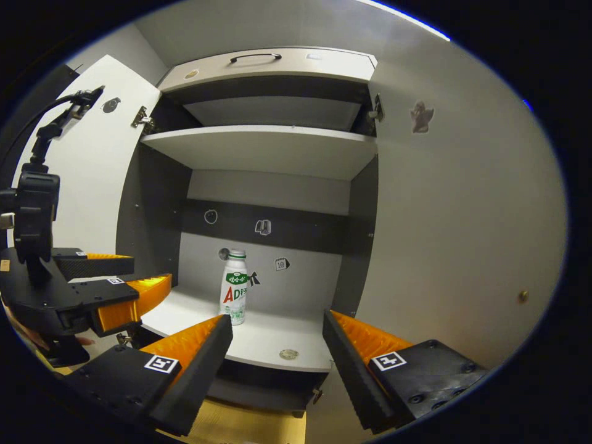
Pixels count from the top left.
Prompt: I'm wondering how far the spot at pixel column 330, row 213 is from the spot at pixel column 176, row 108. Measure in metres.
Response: 0.533 metres

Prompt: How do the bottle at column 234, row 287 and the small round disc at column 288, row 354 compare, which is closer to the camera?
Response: the small round disc

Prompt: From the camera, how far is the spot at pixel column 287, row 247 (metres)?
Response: 0.507 metres

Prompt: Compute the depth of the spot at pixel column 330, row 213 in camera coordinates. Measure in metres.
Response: 0.513 metres

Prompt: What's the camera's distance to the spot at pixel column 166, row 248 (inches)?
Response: 18.0 inches

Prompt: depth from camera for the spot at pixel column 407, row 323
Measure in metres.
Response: 0.129 metres

